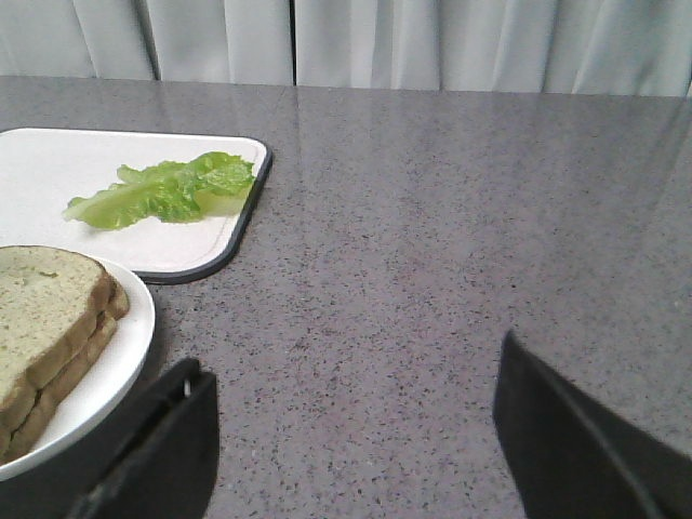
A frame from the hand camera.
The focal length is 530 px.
the surface at 486,215 depth estimate ... 19.2 in
the surface at 181,127 z distance from camera ... 25.0 in
3D dist the surface at 486,215 to the surface at 476,349 ... 6.7 in
farther from camera (the surface at 296,491 vs the surface at 476,349) ... The surface at 476,349
the surface at 451,275 depth estimate ... 16.4 in
farther from viewpoint the surface at 607,433 vs the surface at 638,36 ... The surface at 638,36
distance between the surface at 638,36 and the surface at 451,275 ... 19.7 in
